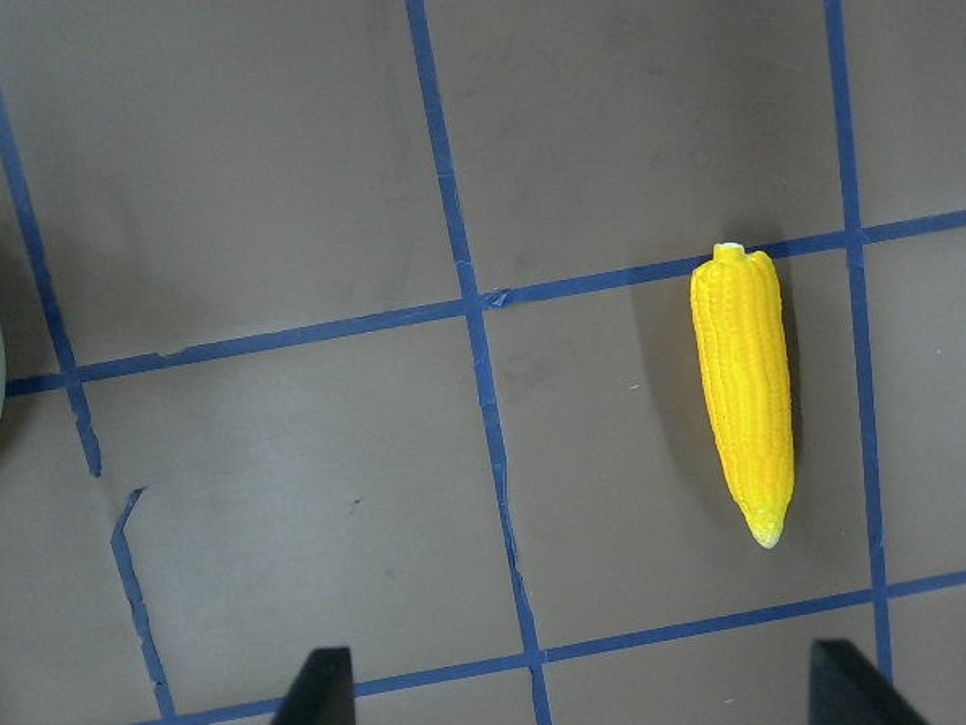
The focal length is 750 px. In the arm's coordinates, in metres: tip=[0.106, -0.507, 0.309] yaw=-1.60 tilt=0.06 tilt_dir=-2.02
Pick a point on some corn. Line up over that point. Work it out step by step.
Corn: pixel (735, 290)
Spot straight below the gripper: (517, 418)
Gap right in the picture ≈ 0.122 m
Gap up in the picture ≈ 0.078 m
Picture right, in the arm's axes = (cos(yaw), sin(yaw)) = (cos(-1.60), sin(-1.60)) = (-0.029, -1.000)
Picture up, in the arm's axes = (-sin(yaw), cos(yaw)) = (1.000, -0.029)
Move = gap right * picture right + gap up * picture up = 0.122 * (-0.029, -1.000) + 0.078 * (1.000, -0.029) = (0.074, -0.124) m
Goal = tip + move = (0.106, -0.507) + (0.074, -0.124) = (0.180, -0.631) m
Length of the move = sqrt(0.074^2 + (-0.124)^2) = 0.144 m
Lined up before moving (within 0.02 m)? 0.144 >= 0.02, so no
